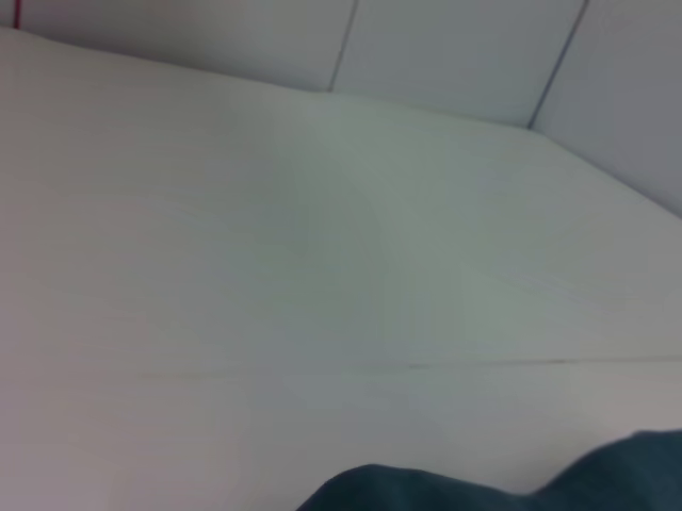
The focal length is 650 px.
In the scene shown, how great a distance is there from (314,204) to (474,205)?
205mm

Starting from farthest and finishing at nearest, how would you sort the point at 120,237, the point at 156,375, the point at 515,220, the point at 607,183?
the point at 607,183 → the point at 515,220 → the point at 120,237 → the point at 156,375

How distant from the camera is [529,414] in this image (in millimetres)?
373

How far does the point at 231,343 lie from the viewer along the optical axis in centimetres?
35.0

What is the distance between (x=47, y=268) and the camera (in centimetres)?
36.1

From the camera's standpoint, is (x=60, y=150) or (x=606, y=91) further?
(x=606, y=91)

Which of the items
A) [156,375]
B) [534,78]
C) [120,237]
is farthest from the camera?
[534,78]

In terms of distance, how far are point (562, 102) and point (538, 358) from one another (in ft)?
2.456

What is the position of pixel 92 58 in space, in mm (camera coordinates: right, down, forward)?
(-270, -226, 732)

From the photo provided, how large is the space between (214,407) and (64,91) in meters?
0.435

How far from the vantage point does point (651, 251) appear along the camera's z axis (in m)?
0.715

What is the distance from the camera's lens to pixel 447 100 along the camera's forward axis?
1014 mm

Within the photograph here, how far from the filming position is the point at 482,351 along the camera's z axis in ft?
1.374

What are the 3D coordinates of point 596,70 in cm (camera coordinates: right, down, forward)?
(40.4, -29.2, 101.1)

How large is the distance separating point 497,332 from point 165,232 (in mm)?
236

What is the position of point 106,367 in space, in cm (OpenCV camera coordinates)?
(-10.7, 5.1, 30.6)

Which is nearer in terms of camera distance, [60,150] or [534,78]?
[60,150]

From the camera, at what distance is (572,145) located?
104.8 cm

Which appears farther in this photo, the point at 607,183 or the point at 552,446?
the point at 607,183

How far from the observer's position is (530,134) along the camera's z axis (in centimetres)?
107.4

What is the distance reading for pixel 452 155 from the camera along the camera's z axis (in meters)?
0.827

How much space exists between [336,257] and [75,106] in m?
0.292

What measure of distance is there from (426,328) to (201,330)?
0.151 metres
